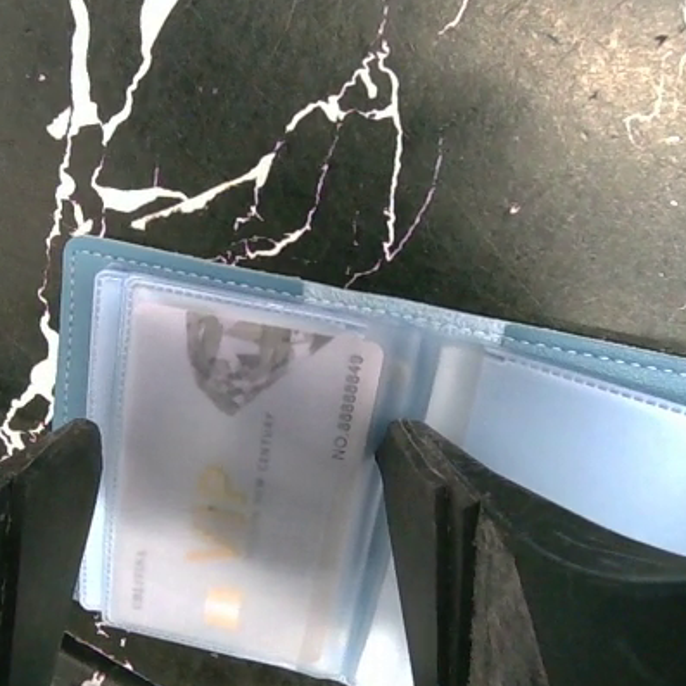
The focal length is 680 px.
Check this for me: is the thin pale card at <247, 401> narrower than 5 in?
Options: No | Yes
Yes
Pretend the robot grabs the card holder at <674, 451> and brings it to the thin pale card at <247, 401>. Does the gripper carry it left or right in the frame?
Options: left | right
left
